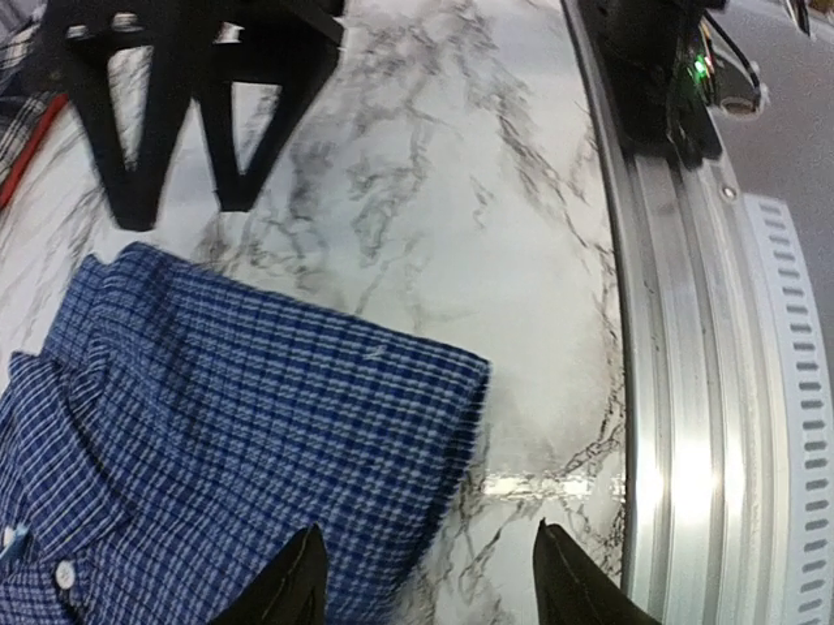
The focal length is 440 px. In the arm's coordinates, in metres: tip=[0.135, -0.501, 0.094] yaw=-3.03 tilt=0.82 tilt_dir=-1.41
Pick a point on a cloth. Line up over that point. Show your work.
Cloth: at (198, 416)
Going straight down, the gripper lands at: (439, 529)
Offset right in the image ~ -0.092 m
Offset up in the image ~ 0.039 m
Image right, in the arm's axes = (cos(yaw), sin(yaw)) = (cos(-3.03), sin(-3.03)) = (-0.994, -0.111)
Image up, in the arm's axes = (-sin(yaw), cos(yaw)) = (0.111, -0.994)
Move = offset right * image right + offset up * image up = -0.092 * (-0.994, -0.111) + 0.039 * (0.111, -0.994) = (0.096, -0.029) m
New position = tip + move = (0.135, -0.501) + (0.096, -0.029) = (0.231, -0.530) m
Length of the move = sqrt(0.096**2 + (-0.029)**2) = 0.100 m
Lined up before moving (within 0.02 m)? 0.100 >= 0.02, so no
